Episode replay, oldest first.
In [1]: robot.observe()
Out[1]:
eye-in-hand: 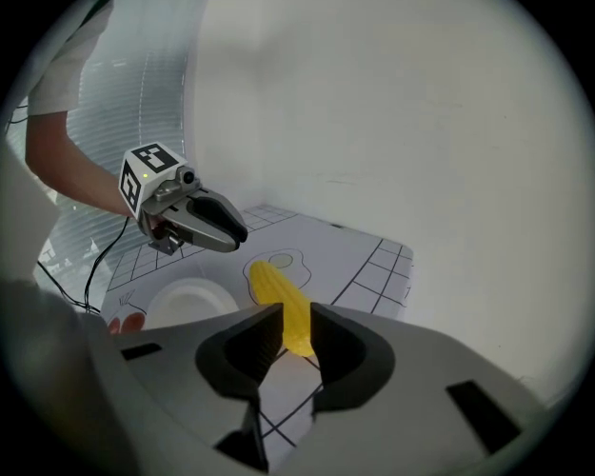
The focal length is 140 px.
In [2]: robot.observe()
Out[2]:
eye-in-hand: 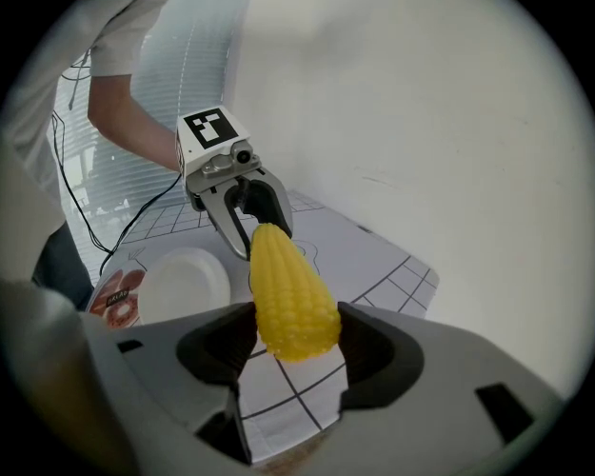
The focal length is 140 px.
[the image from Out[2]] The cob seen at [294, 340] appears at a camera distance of 6 centimetres.
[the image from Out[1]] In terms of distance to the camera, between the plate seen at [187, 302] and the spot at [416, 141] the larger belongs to the spot at [416, 141].
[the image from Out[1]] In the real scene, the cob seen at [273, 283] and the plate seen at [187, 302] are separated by 14 centimetres, point to point.
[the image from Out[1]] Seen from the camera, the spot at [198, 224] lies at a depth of 14 centimetres.
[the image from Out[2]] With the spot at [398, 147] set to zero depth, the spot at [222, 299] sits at -8 centimetres.
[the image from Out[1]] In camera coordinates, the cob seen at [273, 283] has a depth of 17 centimetres.
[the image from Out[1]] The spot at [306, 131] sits 37 centimetres from the camera.
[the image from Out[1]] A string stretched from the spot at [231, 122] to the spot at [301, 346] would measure 67 centimetres.
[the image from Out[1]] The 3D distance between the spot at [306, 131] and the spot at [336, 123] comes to 10 centimetres.
